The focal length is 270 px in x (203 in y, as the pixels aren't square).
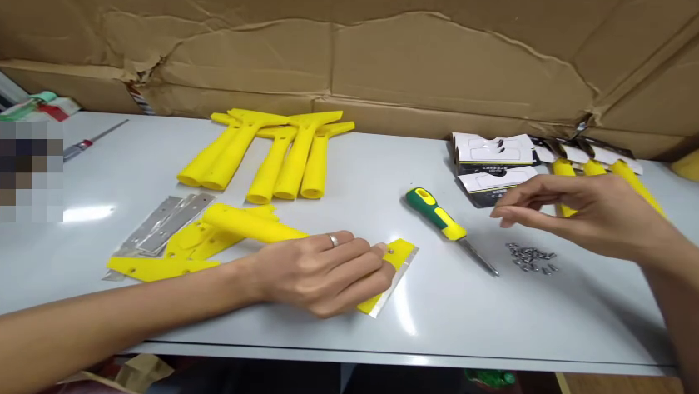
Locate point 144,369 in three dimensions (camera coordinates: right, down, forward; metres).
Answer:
(-0.519, 0.578, 0.659)

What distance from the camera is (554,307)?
0.255m

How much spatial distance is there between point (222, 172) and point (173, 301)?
19.7 centimetres

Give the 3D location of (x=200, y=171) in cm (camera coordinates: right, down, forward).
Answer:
(-17.9, -4.1, 32.6)

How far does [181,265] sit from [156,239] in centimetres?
5.0

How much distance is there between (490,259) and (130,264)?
1.217 feet

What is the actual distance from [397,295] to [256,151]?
12.28 inches

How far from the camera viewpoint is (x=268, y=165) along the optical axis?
0.340 m

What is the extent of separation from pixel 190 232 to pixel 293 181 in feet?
0.433

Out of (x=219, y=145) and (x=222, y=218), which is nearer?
(x=222, y=218)

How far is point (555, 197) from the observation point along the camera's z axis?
0.807 feet

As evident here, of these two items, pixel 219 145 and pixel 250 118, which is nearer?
pixel 219 145

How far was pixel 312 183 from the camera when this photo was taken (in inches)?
12.74

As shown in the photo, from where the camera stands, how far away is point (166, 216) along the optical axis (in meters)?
0.302

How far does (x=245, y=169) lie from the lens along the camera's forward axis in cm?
36.9

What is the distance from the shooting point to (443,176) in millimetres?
374

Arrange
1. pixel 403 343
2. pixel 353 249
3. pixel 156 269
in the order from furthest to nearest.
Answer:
pixel 156 269, pixel 403 343, pixel 353 249

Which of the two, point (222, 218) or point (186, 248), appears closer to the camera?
point (222, 218)

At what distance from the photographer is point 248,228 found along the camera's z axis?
0.243 metres

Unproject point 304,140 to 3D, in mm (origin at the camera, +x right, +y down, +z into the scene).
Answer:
(-61, -101, 365)

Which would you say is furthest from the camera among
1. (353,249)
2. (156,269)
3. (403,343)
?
(156,269)

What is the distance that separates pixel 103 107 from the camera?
0.433 meters

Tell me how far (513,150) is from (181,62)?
1.614 ft
